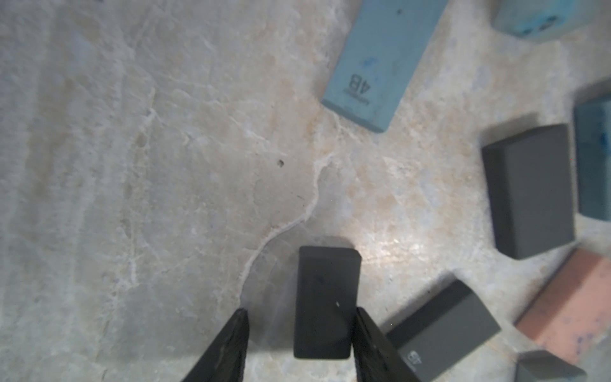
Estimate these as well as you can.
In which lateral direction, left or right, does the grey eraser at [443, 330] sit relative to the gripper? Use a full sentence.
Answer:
Aligning the TCP with the grey eraser at [443, 330] requires a shift to the right.
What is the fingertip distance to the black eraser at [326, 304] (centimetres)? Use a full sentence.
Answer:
Distance from the claw tips to the black eraser at [326, 304] is estimated at 1.7 centimetres.
